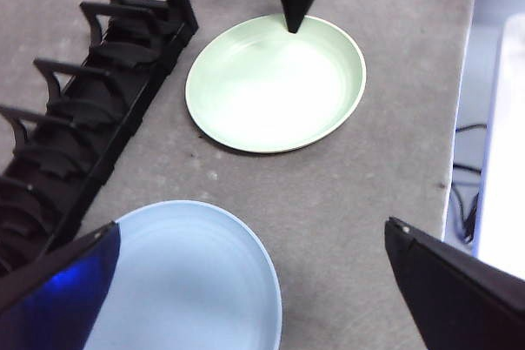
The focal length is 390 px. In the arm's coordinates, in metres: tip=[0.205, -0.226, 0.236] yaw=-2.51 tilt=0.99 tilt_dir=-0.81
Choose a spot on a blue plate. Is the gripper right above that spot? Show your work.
Blue plate: pixel (187, 287)
Spot straight below the gripper: (310, 348)
Gap right in the picture ~ -0.104 m
Gap up in the picture ~ 0.051 m
Picture right, in the arm's axes = (cos(yaw), sin(yaw)) = (cos(-2.51), sin(-2.51)) = (-0.807, -0.590)
Picture up, in the arm's axes = (-sin(yaw), cos(yaw)) = (0.590, -0.807)
Move = gap right * picture right + gap up * picture up = -0.104 * (-0.807, -0.590) + 0.051 * (0.590, -0.807) = (0.114, 0.020) m
Goal = tip + move = (0.205, -0.226) + (0.114, 0.020) = (0.319, -0.206) m
Distance to move = sqrt(0.114**2 + 0.020**2) = 0.116 m
Lined up (within 0.02 m)? 0.116 >= 0.02, so no
